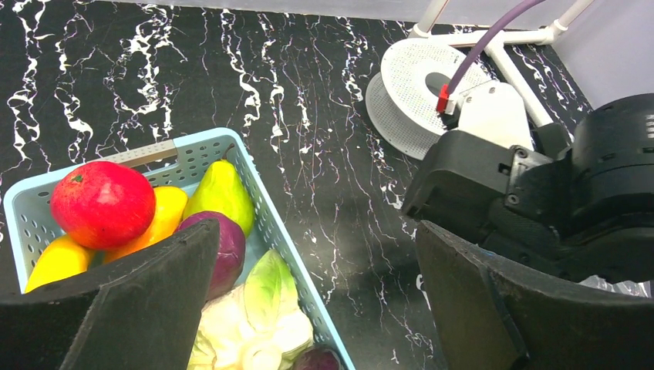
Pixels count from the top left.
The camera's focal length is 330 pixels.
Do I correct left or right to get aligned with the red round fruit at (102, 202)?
left
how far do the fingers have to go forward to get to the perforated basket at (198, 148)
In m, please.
0.174 meters
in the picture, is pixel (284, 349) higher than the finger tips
no
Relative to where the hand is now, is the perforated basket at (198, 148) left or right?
left
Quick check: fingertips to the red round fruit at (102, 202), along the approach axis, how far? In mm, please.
79 millimeters
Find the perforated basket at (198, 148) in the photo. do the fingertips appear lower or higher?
lower
